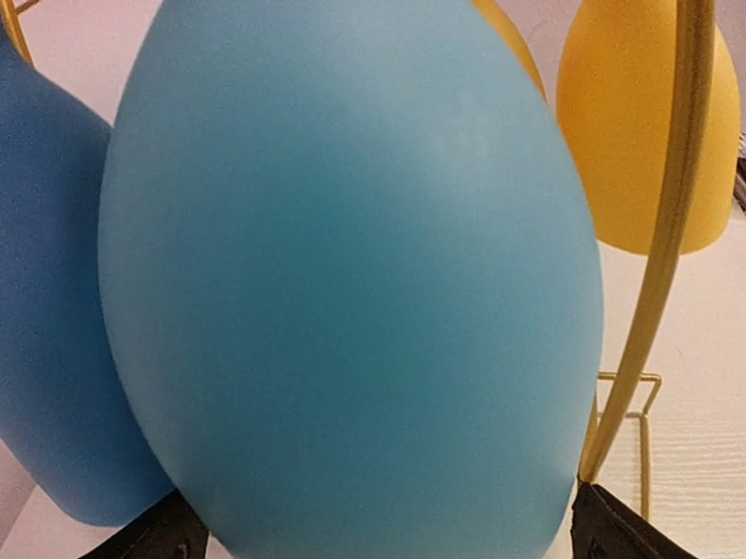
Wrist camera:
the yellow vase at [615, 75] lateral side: Right.
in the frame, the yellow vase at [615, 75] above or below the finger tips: Above.
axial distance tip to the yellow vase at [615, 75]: 8 centimeters.
